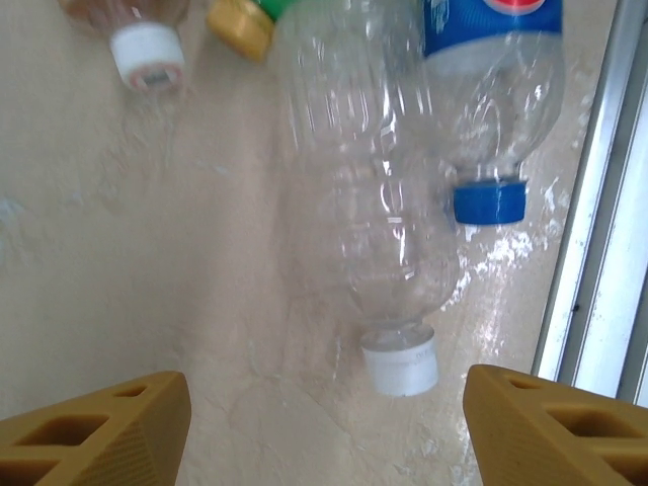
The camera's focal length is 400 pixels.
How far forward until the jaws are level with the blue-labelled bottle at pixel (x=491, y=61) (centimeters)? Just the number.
9.7
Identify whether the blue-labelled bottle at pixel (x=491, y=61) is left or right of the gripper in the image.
right
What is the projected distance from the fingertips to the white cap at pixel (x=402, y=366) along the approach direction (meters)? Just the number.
0.053
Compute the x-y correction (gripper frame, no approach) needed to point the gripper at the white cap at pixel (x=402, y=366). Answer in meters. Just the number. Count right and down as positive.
0.032, 0.045
